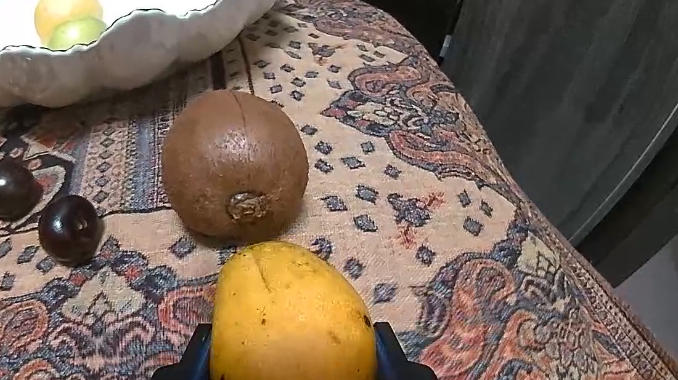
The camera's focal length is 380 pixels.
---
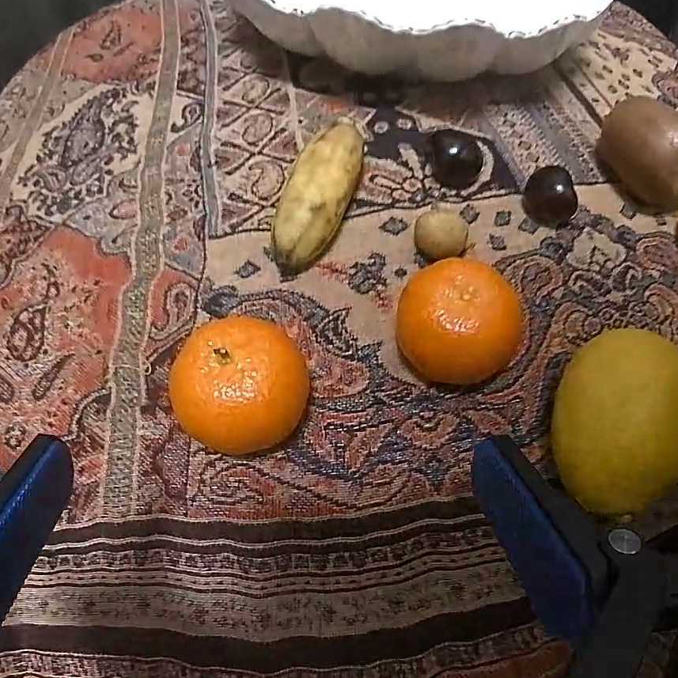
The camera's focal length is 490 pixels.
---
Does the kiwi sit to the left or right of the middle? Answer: right
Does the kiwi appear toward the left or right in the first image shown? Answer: left
